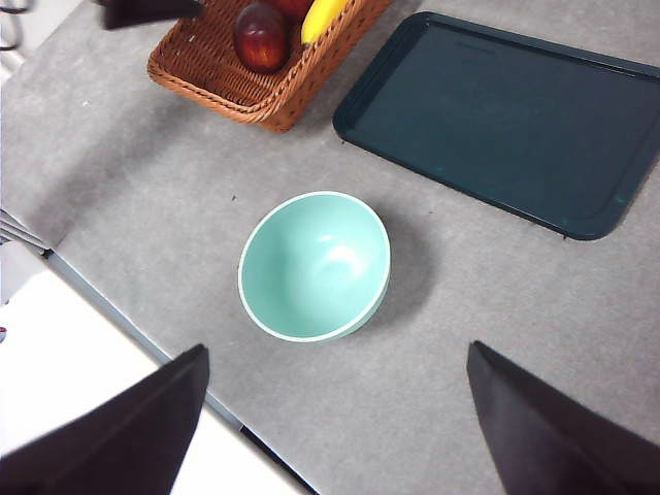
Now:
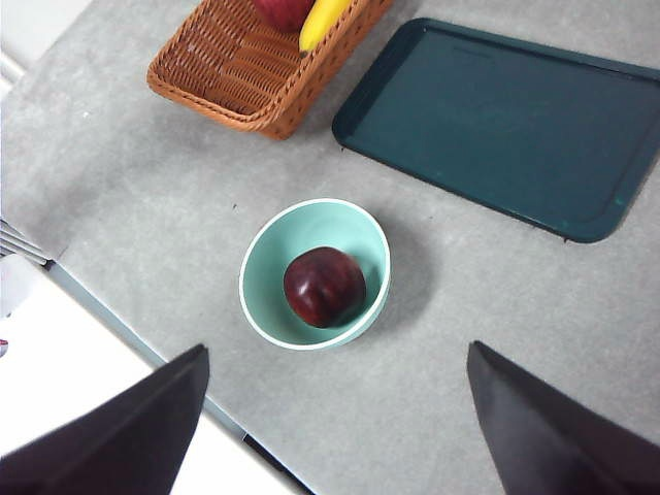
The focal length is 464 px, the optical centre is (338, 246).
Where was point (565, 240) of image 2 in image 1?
[565, 238]
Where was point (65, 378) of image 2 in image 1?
[62, 368]
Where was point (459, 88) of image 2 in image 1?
[461, 83]
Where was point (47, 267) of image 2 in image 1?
[46, 256]
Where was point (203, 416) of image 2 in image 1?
[202, 410]
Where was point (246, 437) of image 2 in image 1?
[243, 429]
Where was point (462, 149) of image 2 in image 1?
[463, 144]
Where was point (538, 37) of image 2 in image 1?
[542, 33]
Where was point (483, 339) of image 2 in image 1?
[481, 336]
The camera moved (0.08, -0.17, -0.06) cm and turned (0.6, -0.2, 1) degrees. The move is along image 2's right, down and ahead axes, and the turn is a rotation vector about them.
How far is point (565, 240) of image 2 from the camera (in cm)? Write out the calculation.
Match in image 1: (565, 238)
Lens distortion: small
Without the rotation = (565, 238) rotated by (-0.6, 0.2, -1) degrees = (567, 239)
Disparity in x = 567 - 565 = 2 px, too small to triangulate
Estimated depth ≈ 35.0 cm
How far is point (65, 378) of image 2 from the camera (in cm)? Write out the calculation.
Match in image 1: (62, 368)
Lens distortion: small
Without the rotation = (62, 368) rotated by (-0.6, 0.2, -1) degrees = (66, 378)
Disparity in x = 66 - 65 = 1 px, too small to triangulate
Estimated depth ≈ 44.4 cm
